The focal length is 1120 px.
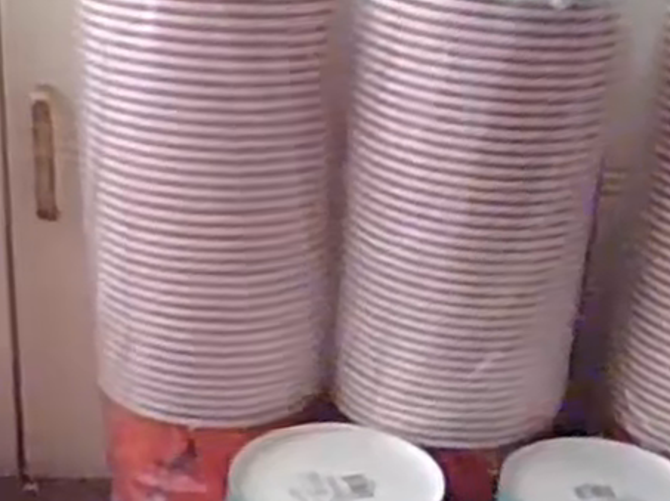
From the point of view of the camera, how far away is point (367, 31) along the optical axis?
67.3 cm

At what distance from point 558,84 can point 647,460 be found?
0.271 metres

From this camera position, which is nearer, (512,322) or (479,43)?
(479,43)

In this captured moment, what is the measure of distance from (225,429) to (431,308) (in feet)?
0.577

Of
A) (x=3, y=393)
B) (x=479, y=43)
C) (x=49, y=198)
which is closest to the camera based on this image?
(x=479, y=43)

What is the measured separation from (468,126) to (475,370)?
0.168 meters

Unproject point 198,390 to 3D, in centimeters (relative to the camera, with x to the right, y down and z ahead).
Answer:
(-9.1, 9.4, 75.5)

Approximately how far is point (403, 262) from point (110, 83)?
21.1 centimetres

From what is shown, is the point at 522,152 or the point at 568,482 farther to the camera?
the point at 568,482

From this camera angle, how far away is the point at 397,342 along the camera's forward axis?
0.731m

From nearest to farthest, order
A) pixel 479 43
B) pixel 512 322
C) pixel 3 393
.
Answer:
pixel 479 43 < pixel 512 322 < pixel 3 393

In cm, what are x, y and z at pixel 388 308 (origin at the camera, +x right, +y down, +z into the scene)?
(3.5, 3.8, 72.9)

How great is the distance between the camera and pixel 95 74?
0.710m

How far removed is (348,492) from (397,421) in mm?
70

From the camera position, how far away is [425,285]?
70.8 centimetres

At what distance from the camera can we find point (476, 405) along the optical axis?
0.747m

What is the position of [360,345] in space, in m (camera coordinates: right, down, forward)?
(0.017, 0.064, 0.752)

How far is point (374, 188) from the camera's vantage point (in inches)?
27.82

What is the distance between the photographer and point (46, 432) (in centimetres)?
99.8

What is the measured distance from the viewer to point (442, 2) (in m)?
0.639

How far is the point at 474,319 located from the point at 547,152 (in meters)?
0.119

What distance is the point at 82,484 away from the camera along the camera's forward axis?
98.6cm

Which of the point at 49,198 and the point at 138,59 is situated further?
the point at 49,198
